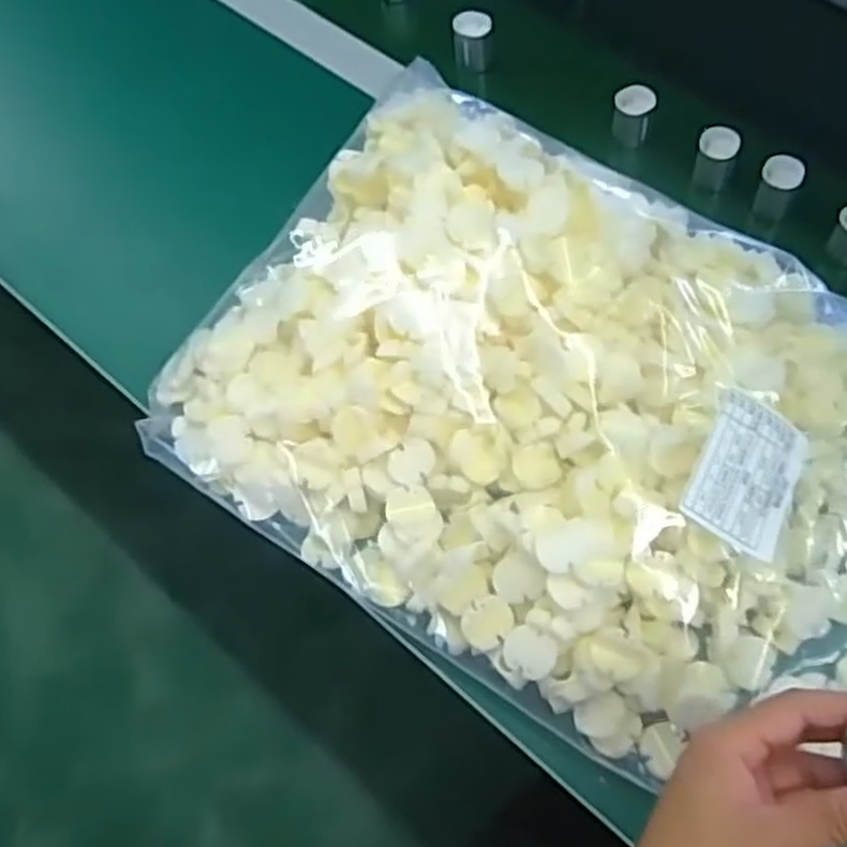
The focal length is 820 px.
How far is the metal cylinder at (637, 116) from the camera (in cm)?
63.0
